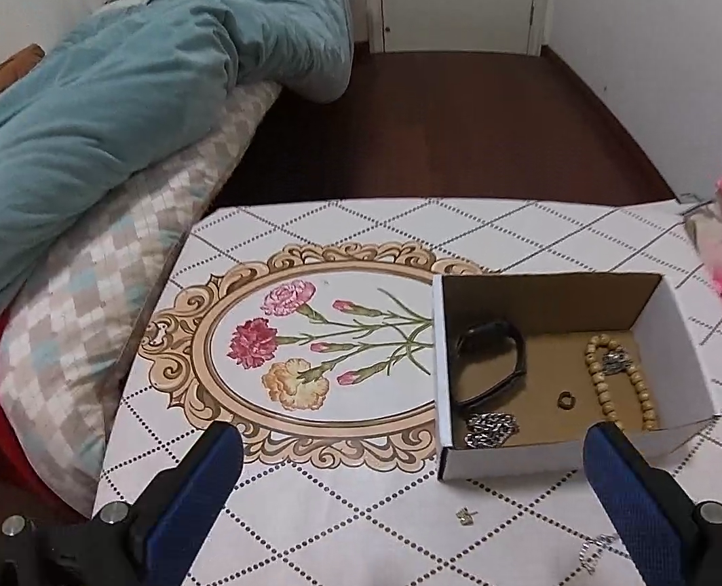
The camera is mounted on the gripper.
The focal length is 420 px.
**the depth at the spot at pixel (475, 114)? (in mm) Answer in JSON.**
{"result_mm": 1407}

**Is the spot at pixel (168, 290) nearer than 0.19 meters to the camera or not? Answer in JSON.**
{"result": false}

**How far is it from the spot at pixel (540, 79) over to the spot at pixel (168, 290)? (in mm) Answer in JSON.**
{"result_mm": 1892}

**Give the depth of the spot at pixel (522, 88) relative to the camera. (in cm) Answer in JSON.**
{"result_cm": 156.1}

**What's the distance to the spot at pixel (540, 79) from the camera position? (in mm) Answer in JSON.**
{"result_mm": 1635}

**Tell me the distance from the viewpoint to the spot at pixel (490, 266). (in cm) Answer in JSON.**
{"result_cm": 35.9}

